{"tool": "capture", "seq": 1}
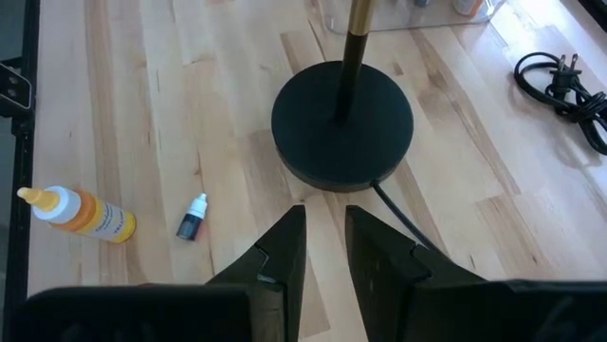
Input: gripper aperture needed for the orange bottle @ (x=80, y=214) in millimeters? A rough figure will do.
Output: Around 34 mm.
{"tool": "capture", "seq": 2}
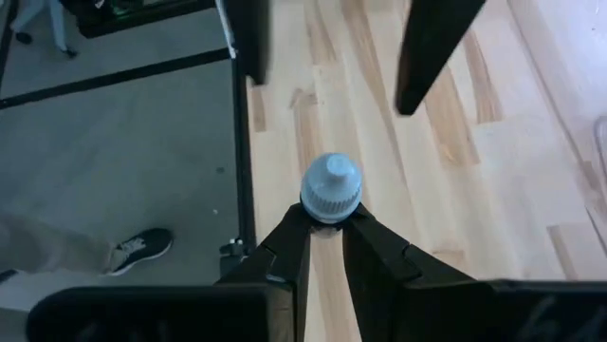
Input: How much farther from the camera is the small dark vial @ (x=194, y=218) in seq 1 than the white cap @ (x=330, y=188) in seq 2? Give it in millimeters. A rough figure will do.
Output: 224 mm.
